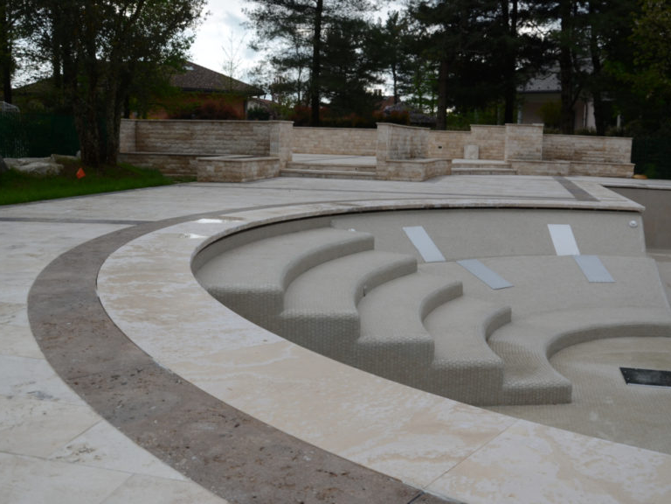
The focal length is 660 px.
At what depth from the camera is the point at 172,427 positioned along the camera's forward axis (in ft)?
8.24

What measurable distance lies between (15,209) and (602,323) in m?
8.39

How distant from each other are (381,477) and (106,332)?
6.86ft

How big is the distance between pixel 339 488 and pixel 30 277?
3823mm

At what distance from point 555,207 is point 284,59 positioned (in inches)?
888

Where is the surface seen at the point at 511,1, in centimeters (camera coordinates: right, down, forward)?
(804, -1142, 2986)

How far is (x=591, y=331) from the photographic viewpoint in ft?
27.8

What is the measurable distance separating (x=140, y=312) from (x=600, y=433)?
3.89m

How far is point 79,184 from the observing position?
43.8 ft

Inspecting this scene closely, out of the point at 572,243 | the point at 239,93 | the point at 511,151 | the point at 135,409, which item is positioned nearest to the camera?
the point at 135,409

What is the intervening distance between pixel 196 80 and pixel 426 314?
45.7 m

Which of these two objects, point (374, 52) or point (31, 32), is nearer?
point (31, 32)

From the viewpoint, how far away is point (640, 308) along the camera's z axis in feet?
31.0

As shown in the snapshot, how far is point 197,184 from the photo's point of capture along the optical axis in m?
14.6

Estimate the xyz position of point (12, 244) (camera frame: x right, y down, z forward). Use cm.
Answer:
(-314, -7, 654)

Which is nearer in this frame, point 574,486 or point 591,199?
point 574,486

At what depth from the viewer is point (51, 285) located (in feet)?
15.8

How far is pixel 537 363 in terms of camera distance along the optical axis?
6532 mm

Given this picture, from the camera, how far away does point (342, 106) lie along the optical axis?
106 ft

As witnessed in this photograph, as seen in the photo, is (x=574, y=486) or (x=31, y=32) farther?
(x=31, y=32)

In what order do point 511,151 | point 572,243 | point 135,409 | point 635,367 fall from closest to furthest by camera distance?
point 135,409 → point 635,367 → point 572,243 → point 511,151

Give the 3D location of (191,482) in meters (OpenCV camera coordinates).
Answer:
(-0.46, 0.74, 2.13)

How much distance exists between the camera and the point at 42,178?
13.1 m
